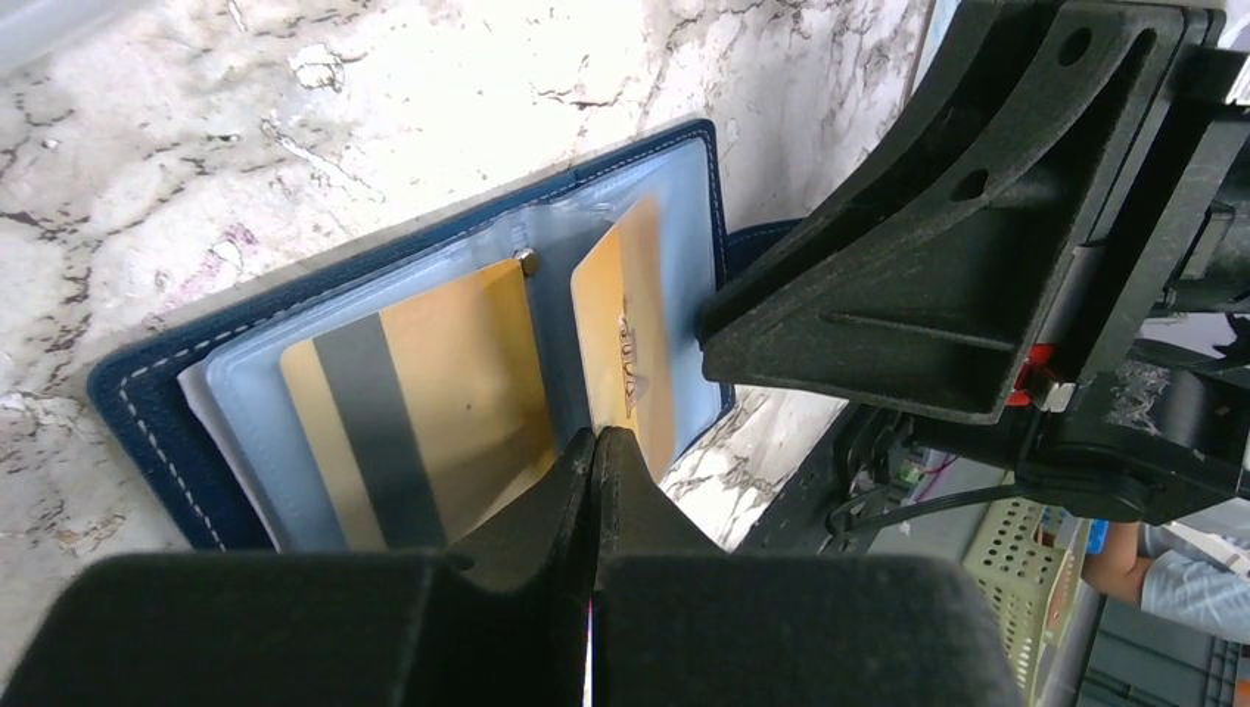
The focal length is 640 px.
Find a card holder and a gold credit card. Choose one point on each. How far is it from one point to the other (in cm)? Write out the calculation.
Card holder: at (557, 214), depth ≈ 14.7 cm
Gold credit card: at (414, 383), depth ≈ 13.0 cm
Offset across the image ≈ 4.7 cm
Depth offset = 14.7 - 13.0 = 1.7 cm
Distance = √(offset across the image² + depth offset²) = √(4.7² + 1.7²) = 5.0 cm
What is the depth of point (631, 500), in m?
0.097
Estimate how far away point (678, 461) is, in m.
0.222
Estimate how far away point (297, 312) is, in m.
0.111
